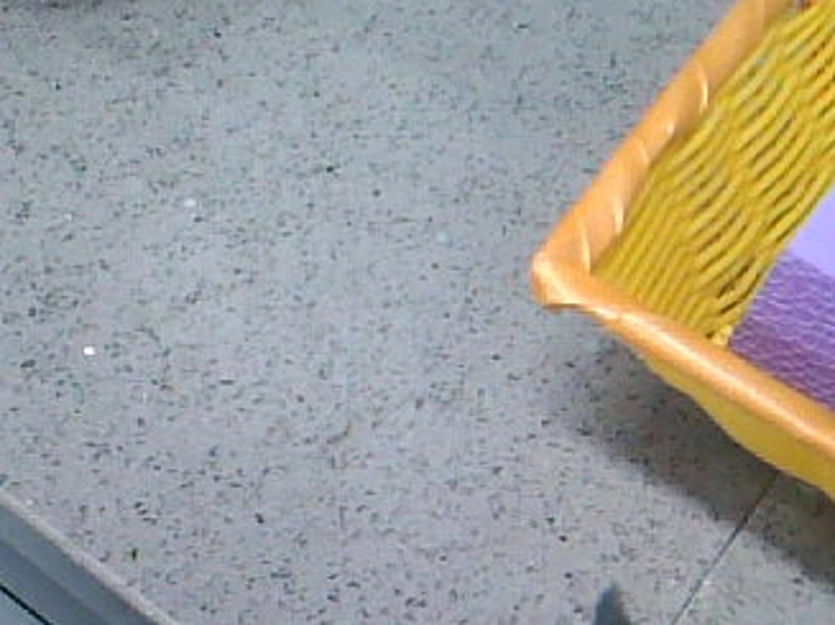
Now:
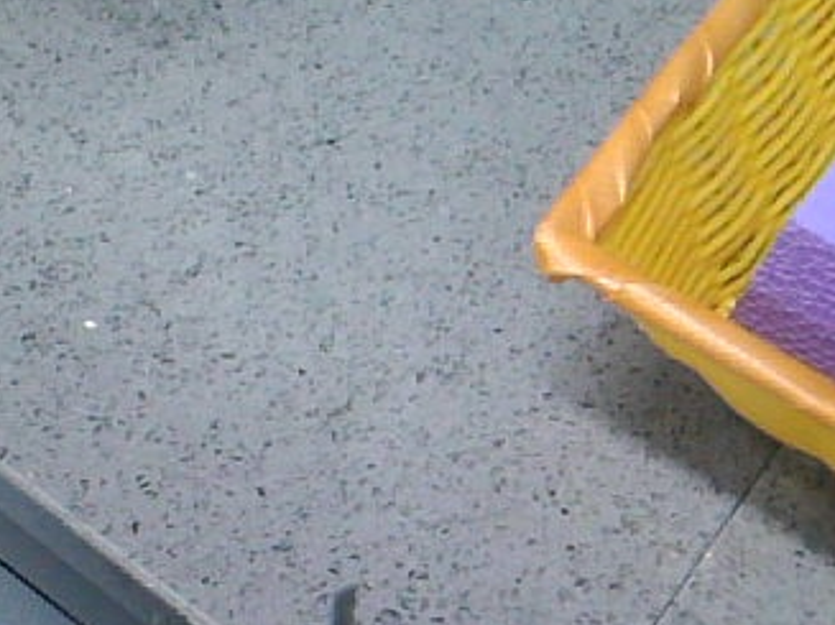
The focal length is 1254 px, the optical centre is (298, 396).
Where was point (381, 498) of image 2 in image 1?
[380, 525]
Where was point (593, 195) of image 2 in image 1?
[590, 224]
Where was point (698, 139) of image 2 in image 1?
[694, 168]
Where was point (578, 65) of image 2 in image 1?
[575, 93]
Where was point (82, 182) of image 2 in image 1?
[82, 209]
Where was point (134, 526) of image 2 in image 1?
[132, 553]
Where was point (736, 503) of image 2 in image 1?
[735, 531]
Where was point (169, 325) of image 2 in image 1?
[168, 352]
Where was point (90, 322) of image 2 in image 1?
[89, 349]
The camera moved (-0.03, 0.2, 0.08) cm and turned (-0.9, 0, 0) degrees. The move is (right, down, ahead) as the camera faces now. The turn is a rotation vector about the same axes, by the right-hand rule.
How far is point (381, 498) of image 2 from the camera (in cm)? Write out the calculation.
In image 1: (380, 525)
Lens distortion: small
Without the rotation = (380, 525) rotated by (0.9, 0, 0) degrees = (380, 505)
Shift in y = 505 - 498 = 7 px, too small to triangulate
Depth ≈ 33.7 cm
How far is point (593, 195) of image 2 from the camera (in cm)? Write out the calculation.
In image 1: (590, 224)
Lens distortion: small
Without the rotation = (590, 224) rotated by (0.9, 0, 0) degrees = (591, 204)
Shift in y = 204 - 195 = 9 px, too small to triangulate
Depth ≈ 30.0 cm
